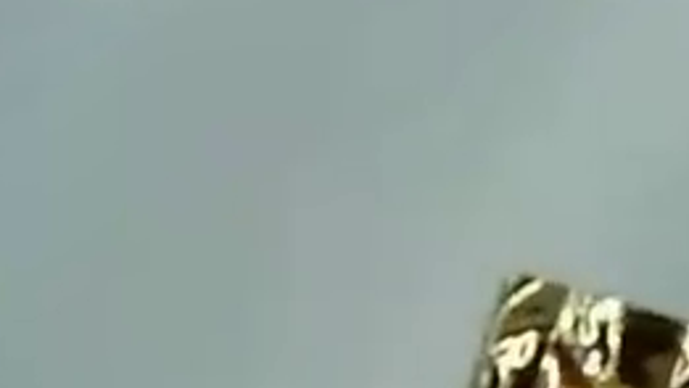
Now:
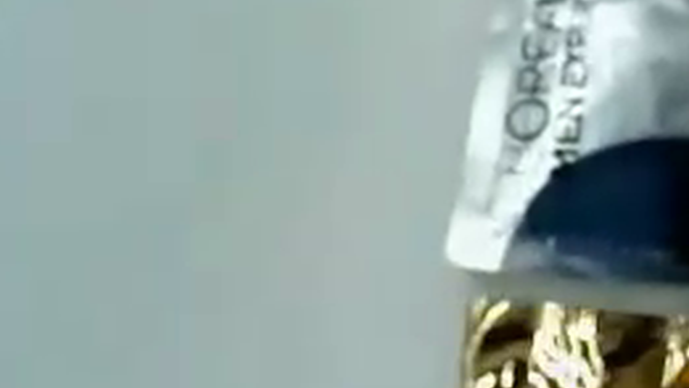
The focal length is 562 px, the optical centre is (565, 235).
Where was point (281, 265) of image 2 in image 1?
out of view
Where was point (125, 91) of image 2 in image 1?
out of view
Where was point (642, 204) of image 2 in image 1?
out of view
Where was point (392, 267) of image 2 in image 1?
out of view
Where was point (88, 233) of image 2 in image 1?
out of view
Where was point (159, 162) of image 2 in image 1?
out of view
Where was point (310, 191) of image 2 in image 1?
out of view
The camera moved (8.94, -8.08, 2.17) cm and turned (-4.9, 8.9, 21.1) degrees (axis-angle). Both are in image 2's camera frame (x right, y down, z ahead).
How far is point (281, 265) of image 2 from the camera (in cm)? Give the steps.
Same point in image 1: out of view, so can't triangulate
Depth by eye ≈ 13.9 cm
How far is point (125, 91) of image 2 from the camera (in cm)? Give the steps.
Same point in image 1: out of view, so can't triangulate
Depth by eye ≈ 15.7 cm
